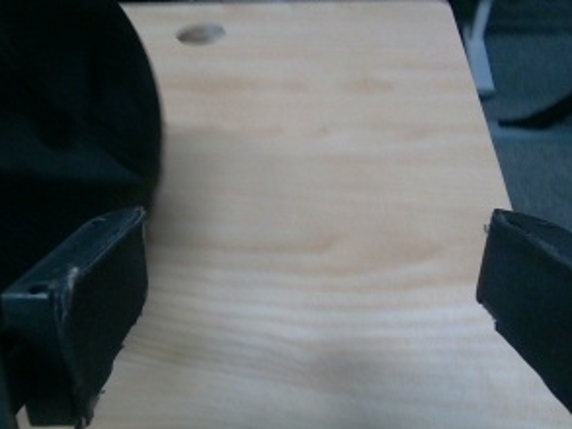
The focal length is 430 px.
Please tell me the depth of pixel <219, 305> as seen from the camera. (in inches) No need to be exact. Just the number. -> 8
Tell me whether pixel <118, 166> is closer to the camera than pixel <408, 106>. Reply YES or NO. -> YES
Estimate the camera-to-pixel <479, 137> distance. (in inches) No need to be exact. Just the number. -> 11
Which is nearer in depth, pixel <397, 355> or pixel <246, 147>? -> pixel <397, 355>
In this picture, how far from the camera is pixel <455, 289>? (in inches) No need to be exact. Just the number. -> 8
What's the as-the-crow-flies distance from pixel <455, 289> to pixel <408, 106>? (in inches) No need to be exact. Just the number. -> 6
